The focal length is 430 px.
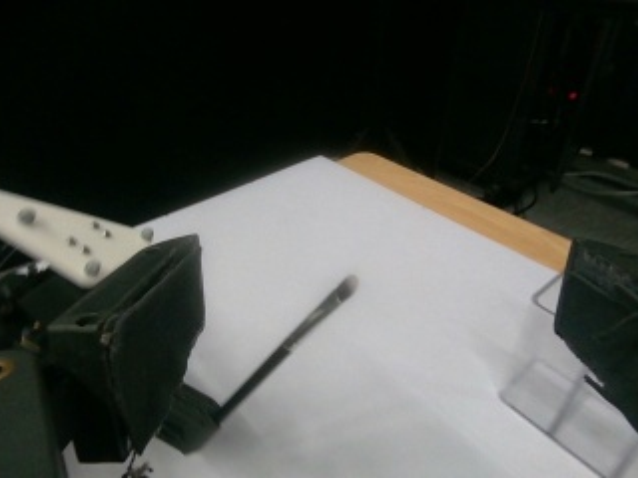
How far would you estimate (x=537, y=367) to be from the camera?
0.279 m

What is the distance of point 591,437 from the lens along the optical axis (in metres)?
0.266

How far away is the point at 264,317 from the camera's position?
394mm

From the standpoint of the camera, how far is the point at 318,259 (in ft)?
1.505

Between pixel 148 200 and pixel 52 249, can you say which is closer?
pixel 52 249

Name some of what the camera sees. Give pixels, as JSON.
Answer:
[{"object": "stick", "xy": [298, 339]}]

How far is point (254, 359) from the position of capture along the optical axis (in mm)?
358

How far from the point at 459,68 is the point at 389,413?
55.78 inches

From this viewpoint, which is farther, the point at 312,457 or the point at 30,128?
the point at 30,128

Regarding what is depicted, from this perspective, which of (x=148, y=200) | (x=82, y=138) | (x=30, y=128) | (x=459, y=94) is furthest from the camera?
(x=459, y=94)

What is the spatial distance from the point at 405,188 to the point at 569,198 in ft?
4.669

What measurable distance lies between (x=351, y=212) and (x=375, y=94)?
1.085 meters

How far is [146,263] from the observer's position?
80 millimetres

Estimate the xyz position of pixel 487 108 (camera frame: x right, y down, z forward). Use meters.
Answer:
(0.586, -0.454, 1.479)

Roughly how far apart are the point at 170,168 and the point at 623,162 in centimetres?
197.7

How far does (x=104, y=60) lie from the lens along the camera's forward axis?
91.1 centimetres

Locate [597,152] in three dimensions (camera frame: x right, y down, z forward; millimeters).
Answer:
(1323, -413, 1997)

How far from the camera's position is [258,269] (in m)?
0.449
